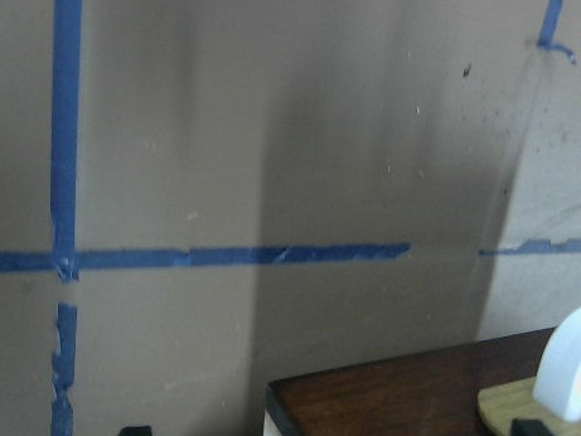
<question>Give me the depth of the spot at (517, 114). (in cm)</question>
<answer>33.2cm</answer>
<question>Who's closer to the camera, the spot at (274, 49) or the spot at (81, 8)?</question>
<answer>the spot at (81, 8)</answer>
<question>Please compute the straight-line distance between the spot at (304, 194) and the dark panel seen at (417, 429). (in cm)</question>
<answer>13.3cm</answer>
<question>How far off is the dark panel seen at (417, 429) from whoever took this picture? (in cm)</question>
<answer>19.7cm</answer>
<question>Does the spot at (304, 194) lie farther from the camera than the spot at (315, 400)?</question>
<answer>yes</answer>
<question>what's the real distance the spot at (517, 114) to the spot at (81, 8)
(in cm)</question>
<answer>23.6cm</answer>
